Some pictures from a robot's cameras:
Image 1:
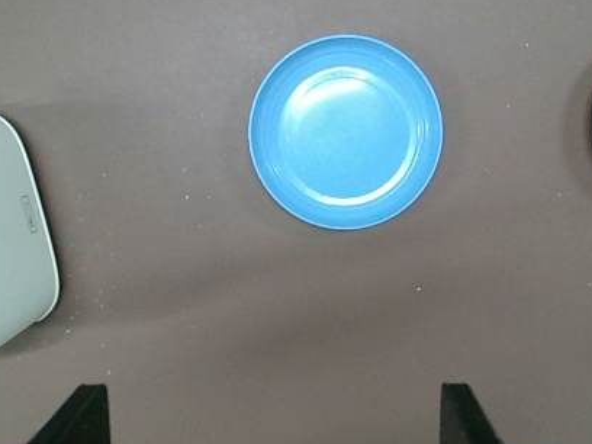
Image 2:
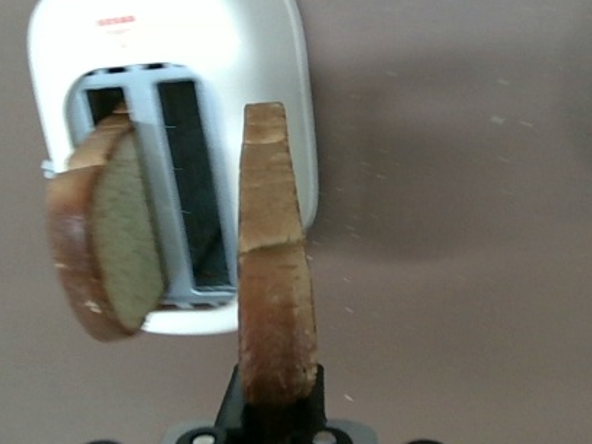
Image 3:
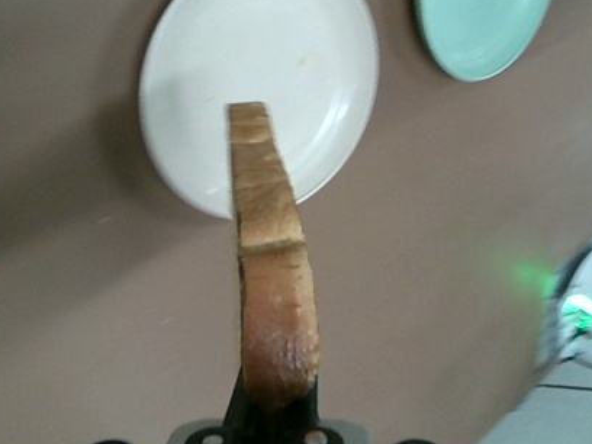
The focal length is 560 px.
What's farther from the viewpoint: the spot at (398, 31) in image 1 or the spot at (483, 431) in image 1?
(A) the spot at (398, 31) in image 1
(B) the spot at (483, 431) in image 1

(A) the spot at (398, 31) in image 1

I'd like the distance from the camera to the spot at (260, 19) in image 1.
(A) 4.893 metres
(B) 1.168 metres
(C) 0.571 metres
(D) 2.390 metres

(C) 0.571 metres

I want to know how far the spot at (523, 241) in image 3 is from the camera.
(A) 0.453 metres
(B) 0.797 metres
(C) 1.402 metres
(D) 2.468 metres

(B) 0.797 metres

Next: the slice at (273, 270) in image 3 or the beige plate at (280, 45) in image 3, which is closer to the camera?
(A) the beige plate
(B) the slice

(B) the slice

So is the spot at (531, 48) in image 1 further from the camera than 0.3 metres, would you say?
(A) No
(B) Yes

(B) Yes

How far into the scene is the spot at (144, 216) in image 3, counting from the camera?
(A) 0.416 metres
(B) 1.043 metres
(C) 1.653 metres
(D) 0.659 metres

(A) 0.416 metres

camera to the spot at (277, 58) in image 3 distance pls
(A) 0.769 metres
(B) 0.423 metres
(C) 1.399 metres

(B) 0.423 metres

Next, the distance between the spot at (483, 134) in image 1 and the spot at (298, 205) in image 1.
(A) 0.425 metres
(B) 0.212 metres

(B) 0.212 metres

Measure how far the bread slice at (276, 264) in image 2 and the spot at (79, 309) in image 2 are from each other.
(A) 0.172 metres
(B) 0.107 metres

(A) 0.172 metres

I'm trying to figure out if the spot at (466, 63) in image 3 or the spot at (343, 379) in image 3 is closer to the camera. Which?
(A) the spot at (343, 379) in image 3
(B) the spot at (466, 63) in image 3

(B) the spot at (466, 63) in image 3

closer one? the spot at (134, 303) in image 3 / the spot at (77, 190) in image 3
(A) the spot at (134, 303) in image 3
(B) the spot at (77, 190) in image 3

(B) the spot at (77, 190) in image 3

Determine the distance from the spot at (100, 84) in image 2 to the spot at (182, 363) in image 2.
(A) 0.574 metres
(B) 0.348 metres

(B) 0.348 metres

